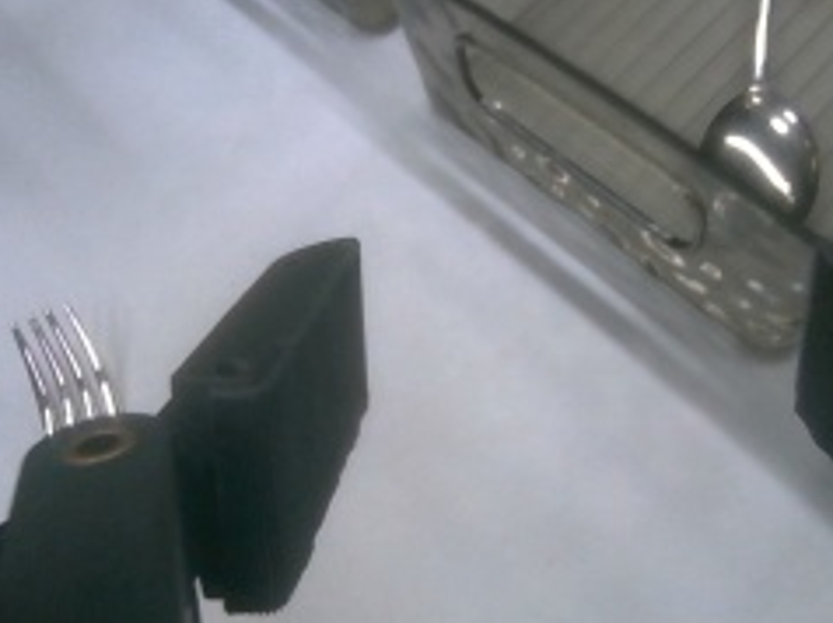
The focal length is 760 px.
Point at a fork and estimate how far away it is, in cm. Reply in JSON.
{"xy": [68, 383], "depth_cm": 24.0}
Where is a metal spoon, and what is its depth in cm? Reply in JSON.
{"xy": [757, 145], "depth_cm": 24.4}
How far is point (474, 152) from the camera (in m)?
0.26
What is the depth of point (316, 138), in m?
0.27
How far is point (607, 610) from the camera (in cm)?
19.5
